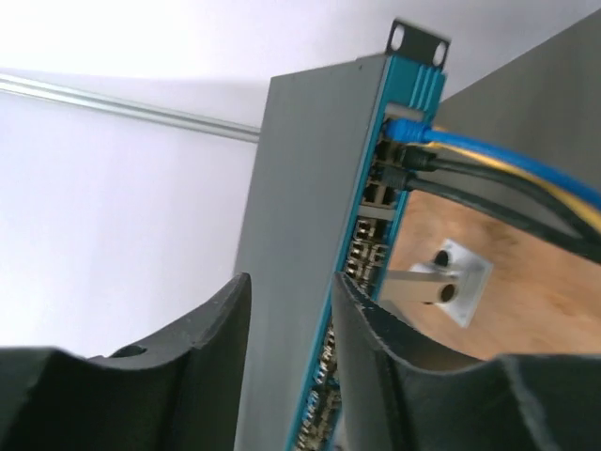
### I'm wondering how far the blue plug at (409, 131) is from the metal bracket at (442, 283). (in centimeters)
31.8 centimeters.

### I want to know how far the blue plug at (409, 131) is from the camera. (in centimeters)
20.9 centimeters.

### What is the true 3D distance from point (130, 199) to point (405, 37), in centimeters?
71.7 centimeters.

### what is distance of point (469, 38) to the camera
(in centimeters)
48.1 centimeters.

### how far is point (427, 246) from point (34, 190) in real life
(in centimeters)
76.3 centimeters.

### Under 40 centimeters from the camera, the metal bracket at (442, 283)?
No.

